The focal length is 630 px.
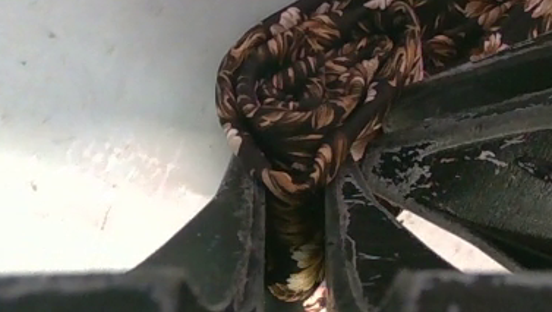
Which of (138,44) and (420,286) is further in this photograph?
(138,44)

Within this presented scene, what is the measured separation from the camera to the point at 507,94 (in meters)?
0.122

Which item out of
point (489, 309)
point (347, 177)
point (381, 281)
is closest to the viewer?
point (489, 309)

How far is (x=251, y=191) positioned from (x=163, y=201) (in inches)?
2.25

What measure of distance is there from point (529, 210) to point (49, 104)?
0.337ft

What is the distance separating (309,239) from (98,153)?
0.056 meters

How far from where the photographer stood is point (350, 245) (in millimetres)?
88

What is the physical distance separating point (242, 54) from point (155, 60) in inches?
0.78

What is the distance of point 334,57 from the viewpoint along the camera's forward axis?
144mm

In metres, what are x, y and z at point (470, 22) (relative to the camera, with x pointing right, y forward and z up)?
(0.053, 0.165, 0.036)

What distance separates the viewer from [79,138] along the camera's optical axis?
14.5cm

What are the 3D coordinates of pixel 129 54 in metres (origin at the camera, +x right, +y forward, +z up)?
(-0.032, 0.140, 0.023)

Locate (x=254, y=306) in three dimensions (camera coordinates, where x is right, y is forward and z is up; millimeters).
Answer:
(-2, 68, -15)

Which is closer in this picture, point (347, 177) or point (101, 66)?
point (347, 177)

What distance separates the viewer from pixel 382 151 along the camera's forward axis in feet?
0.424

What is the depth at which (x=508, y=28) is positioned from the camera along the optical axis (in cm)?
16.7

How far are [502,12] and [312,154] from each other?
80 millimetres

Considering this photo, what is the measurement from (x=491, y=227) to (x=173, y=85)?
7.7cm

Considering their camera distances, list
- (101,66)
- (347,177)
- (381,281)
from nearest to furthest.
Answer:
(381,281) < (347,177) < (101,66)

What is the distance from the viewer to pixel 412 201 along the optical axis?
133 millimetres

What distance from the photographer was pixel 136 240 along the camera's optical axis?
0.165 meters

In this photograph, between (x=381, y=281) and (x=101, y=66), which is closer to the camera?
(x=381, y=281)

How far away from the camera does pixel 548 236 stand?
125 millimetres
